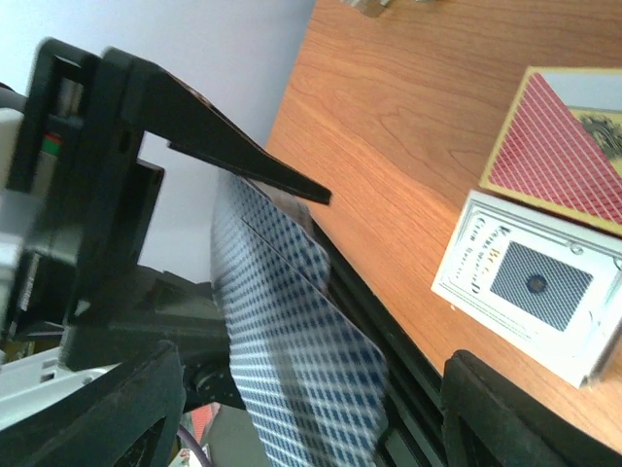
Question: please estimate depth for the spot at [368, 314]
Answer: 12.1 in.

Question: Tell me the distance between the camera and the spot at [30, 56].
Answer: 15.3 in.

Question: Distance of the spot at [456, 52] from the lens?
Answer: 10.1 in.

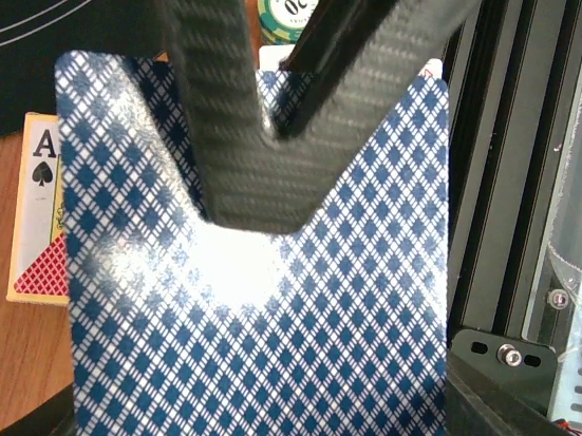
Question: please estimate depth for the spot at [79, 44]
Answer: 8.6 in.

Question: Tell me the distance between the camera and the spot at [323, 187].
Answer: 2.5 in.

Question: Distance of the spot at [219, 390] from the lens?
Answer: 2.4 in.

